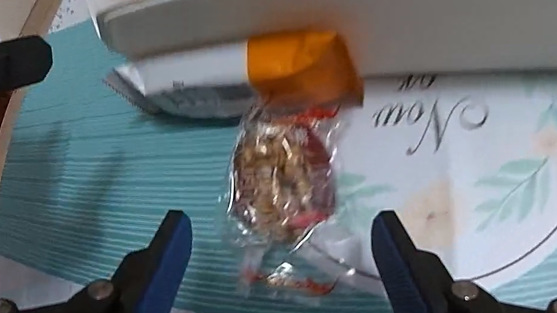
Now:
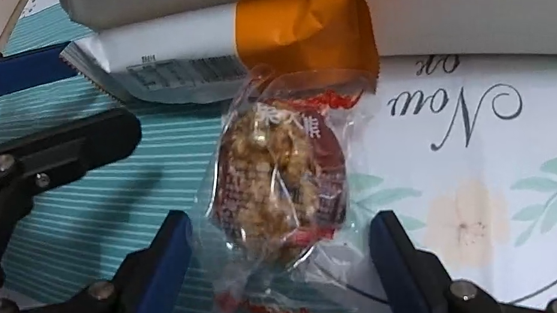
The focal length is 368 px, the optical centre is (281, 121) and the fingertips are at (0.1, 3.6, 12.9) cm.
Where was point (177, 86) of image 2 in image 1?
[201, 104]
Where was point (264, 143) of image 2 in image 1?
[265, 152]
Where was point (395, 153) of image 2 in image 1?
[376, 156]
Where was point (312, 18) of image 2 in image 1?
[306, 56]
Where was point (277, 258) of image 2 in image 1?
[284, 239]
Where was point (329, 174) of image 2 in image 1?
[318, 170]
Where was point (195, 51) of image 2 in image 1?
[215, 80]
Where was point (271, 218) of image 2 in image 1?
[275, 207]
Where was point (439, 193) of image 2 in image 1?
[412, 189]
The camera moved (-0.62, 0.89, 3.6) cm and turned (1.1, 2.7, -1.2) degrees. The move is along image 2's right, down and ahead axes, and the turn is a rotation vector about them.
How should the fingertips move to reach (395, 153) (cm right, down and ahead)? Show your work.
Match in image 1: (376, 156)
Lens distortion: small
Without the rotation = (376, 156) rotated by (-1.1, -2.7, 1.2) degrees = (357, 165)
Disparity in x = 357 - 395 = -38 px
Pixels from centre = 357 - 281 = 76 px
Depth = (focal length * move right - pixels from centre * move ahead) / disparity = (368 * (-0.62) - 76 * 3.6) / (-38) = (-228.16 - 273.6) / (-38) = -501.76 / (-38) = 13.2 cm
Right of the camera = (x - centre x) * depth / focal length = (395 - 281) * 13.2 / 368 = 4.1 cm
Down from the camera = (y - centre y) * depth / focal length = (153 - 121) * 13.2 / 368 = 1.1 cm
From the fingertips = (right, down, depth) - fingertips = (4.1, 1.1, 13.2) - (0.1, 3.6, 12.9) = (4.0, -2.5, 0.3) cm
Between the fingers? no
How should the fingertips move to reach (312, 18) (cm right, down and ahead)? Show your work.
Match in image 1: (306, 56)
Lens distortion: small
Without the rotation = (306, 56) rotated by (-1.1, -2.7, 1.2) degrees = (290, 64)
Disparity in y = 64 - 18 = 46 px
Pixels from centre = 64 - 121 = -57 px
Depth = (focal length * move down - pixels from centre * move ahead) / disparity = (368 * 0.89 - (-57) * 3.6) / 46 = (327.52 - (-205.2)) / 46 = 532.72 / 46 = 11.6 cm
Right of the camera = (x - centre x) * depth / focal length = (312 - 281) * 11.6 / 368 = 1.0 cm
Down from the camera = (y - centre y) * depth / focal length = (18 - 121) * 11.6 / 368 = -3.2 cm
From the fingertips = (right, down, depth) - fingertips = (1.0, -3.2, 11.6) - (0.1, 3.6, 12.9) = (0.9, -6.8, -1.3) cm
Between the fingers? no
